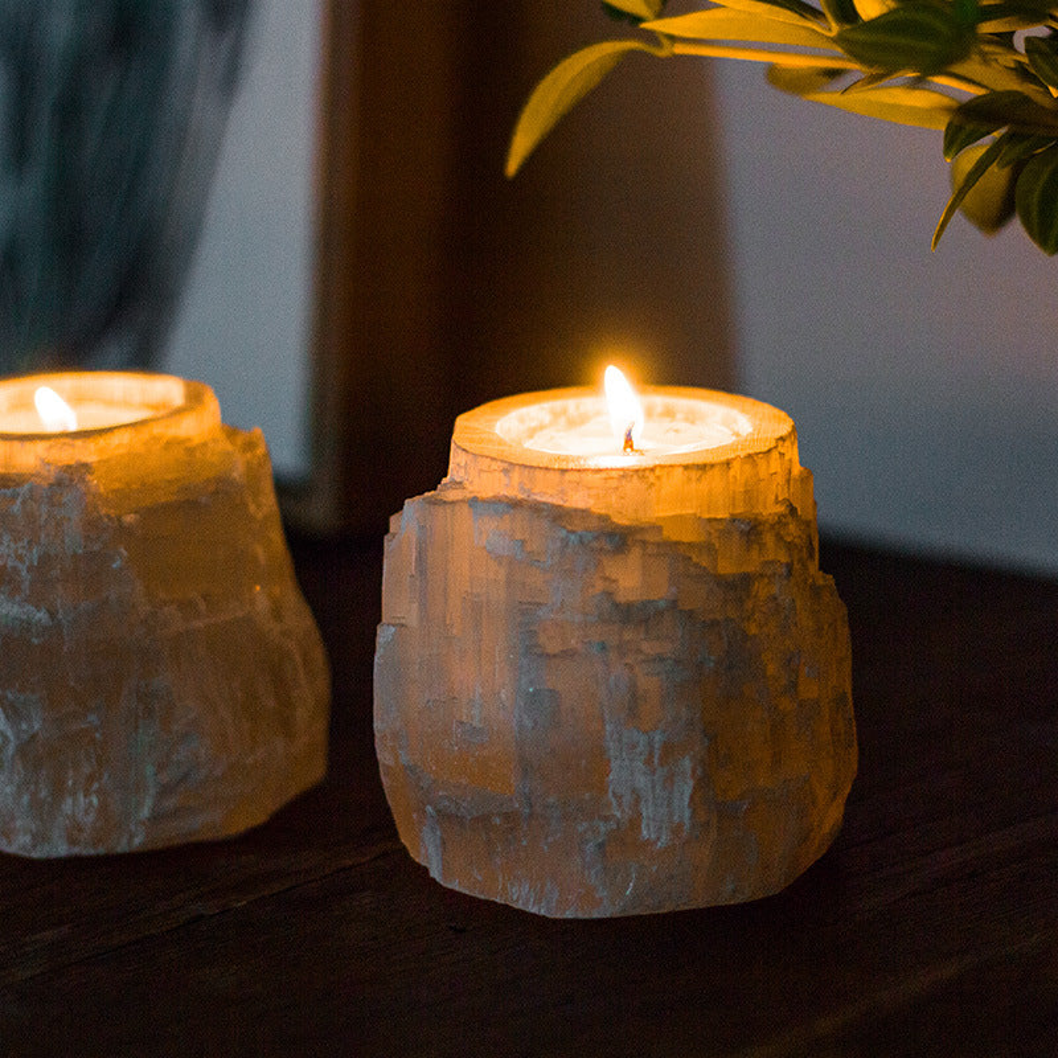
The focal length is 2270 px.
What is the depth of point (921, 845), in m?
0.399
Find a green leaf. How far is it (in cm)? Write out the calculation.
Pixel: (739, 28)
Edge pixels: (646, 23), (829, 39)
Size in the image = sqrt((829 - 646)^2 + (39 - 23)^2) = 184 px
Real size ≈ 2.9 cm
Depth = focal length * real size / size in the image = 2270 * 2.9 / 184 = 35.8 cm
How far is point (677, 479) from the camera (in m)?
0.365
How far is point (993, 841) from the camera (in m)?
0.399
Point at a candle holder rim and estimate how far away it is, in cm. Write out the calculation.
Pixel: (508, 450)
Edge pixels: (452, 434), (794, 426)
Size in the image = sqrt((794 - 452)^2 + (434 - 426)^2) = 342 px
Real size ≈ 5.8 cm
Depth = focal length * real size / size in the image = 2270 * 5.8 / 342 = 38.5 cm
